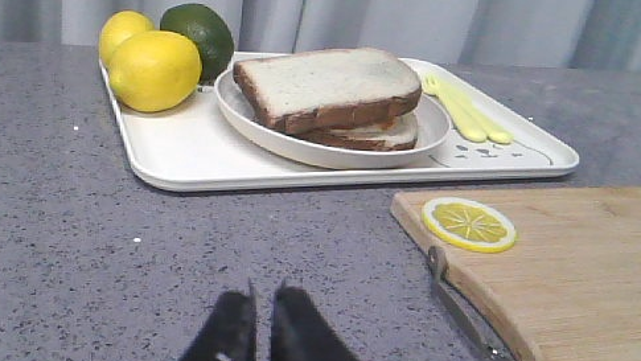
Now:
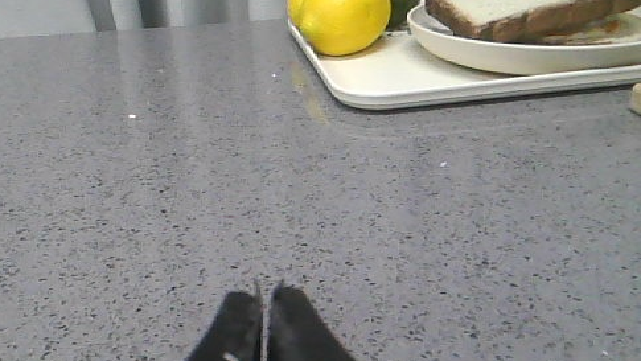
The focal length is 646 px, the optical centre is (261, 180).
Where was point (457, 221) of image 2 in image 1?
hidden
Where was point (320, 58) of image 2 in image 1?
[127, 117]
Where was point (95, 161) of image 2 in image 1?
out of view
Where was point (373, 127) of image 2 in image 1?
[166, 214]
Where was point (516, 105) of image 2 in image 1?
[299, 197]
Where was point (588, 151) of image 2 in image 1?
[349, 263]
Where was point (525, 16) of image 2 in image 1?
[315, 112]
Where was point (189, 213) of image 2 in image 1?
out of view
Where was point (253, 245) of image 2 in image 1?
out of view
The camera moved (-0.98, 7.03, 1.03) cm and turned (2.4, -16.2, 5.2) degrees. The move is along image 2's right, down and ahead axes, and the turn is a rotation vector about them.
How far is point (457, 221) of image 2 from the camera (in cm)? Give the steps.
Same point in image 1: hidden, so can't triangulate
Estimated depth ≈ 28.4 cm
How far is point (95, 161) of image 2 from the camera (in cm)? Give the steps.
Same point in image 1: out of view, so can't triangulate
Estimated depth ≈ 37.6 cm
